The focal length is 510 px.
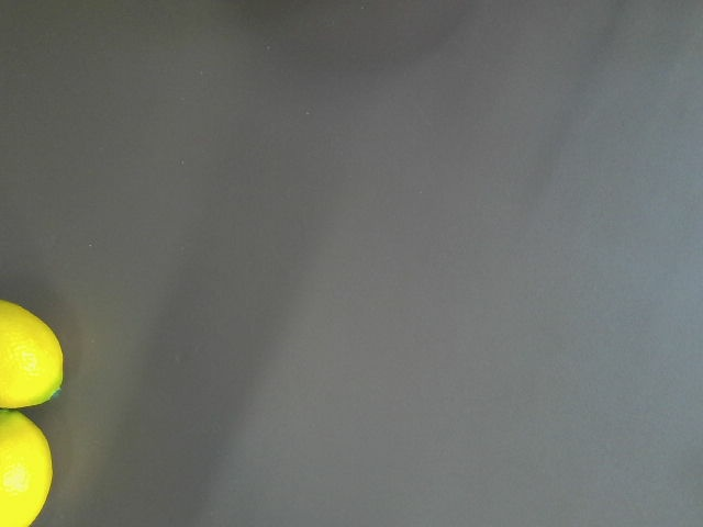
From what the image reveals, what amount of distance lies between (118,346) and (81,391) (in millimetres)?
45

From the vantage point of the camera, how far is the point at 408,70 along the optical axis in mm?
378

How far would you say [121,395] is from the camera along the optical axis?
38.8cm

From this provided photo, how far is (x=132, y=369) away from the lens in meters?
0.39

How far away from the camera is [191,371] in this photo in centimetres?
38.6

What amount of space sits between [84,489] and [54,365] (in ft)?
0.35

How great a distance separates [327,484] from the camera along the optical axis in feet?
1.26

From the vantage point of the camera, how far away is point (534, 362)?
0.38 meters

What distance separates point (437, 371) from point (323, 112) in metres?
0.21

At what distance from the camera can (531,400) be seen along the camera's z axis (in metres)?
0.38

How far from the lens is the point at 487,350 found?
378mm

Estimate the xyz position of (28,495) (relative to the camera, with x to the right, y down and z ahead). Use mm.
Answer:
(-222, 160, 345)

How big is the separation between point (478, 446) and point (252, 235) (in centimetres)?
23.2

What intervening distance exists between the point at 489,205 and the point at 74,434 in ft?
1.18

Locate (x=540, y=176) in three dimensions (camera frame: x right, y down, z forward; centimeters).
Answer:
(13.9, -6.3, 37.5)

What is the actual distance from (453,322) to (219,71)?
257 mm

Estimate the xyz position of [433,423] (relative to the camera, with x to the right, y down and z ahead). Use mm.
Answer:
(60, 121, 380)

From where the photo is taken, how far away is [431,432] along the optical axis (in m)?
0.38
